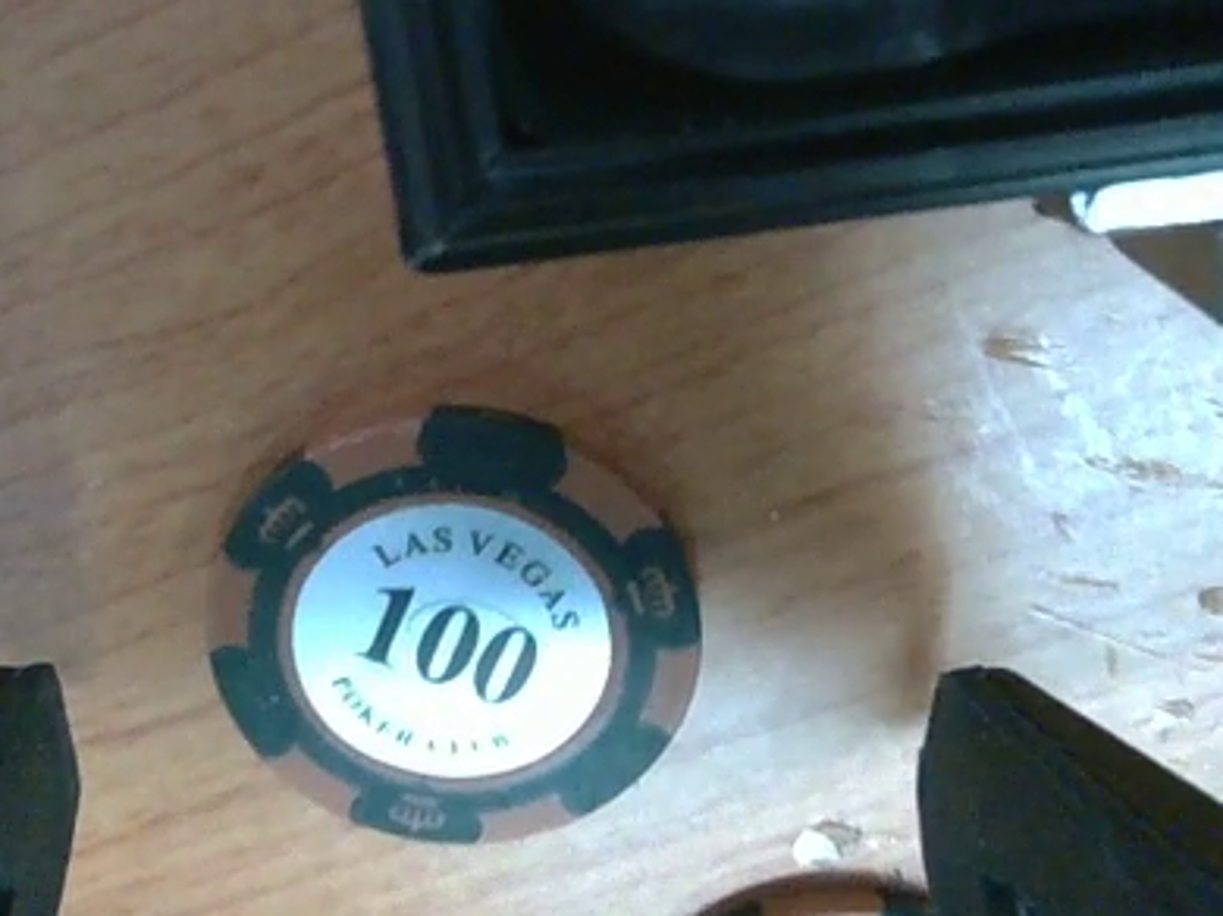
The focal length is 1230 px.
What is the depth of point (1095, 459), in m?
0.093
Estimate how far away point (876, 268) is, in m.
0.089
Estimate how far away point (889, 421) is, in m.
0.093
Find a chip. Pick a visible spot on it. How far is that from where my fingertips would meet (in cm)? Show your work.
Where the fingertips would meet: at (499, 743), depth ≈ 9.5 cm
Chip: at (456, 610), depth ≈ 9.9 cm
Forward = object depth - fingertip depth = 9.9 - 9.5 = 0.4 cm
Right of the fingertips ≈ -0.3 cm
Down from the fingertips ≈ -1.0 cm
Distance = √(forward² + right² + down²) = √(0.4² + (-0.3)² + (-1.0)²) = 1.1 cm
